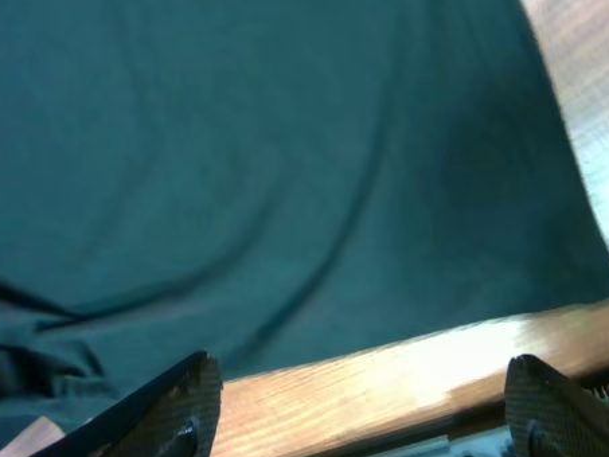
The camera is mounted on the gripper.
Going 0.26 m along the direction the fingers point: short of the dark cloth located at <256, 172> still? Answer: no
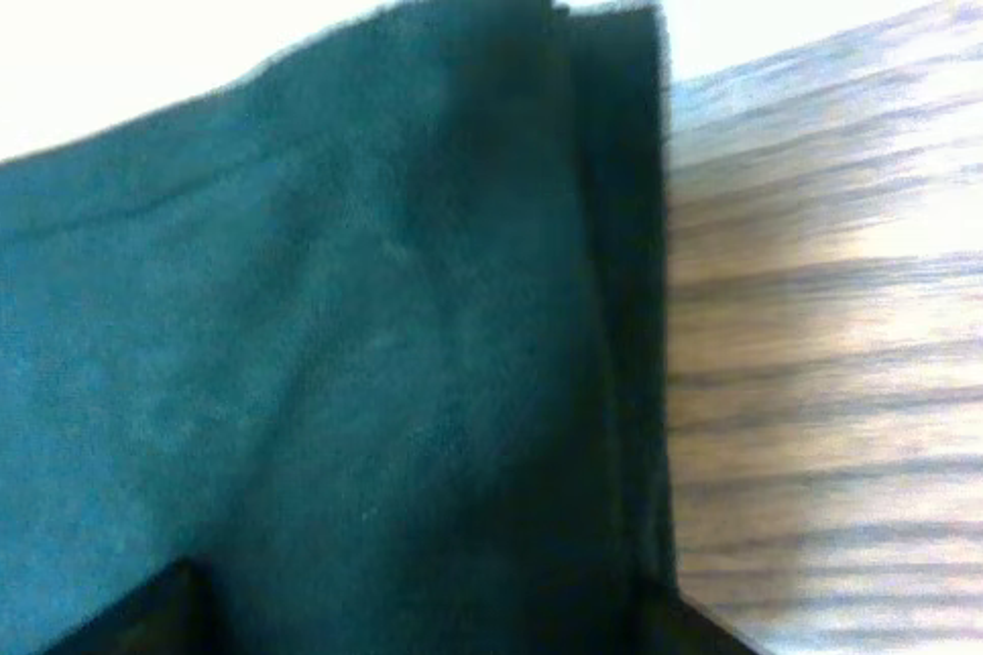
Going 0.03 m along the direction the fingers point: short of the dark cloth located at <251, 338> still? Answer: no
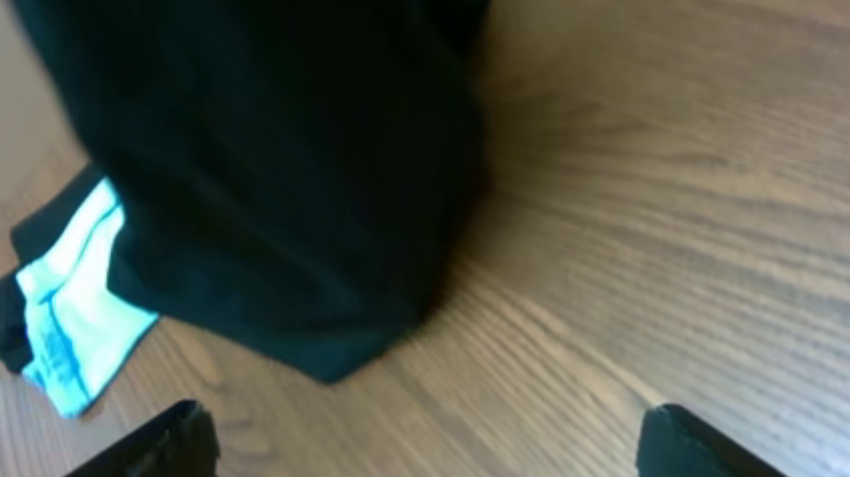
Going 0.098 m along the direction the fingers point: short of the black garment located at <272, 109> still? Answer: yes
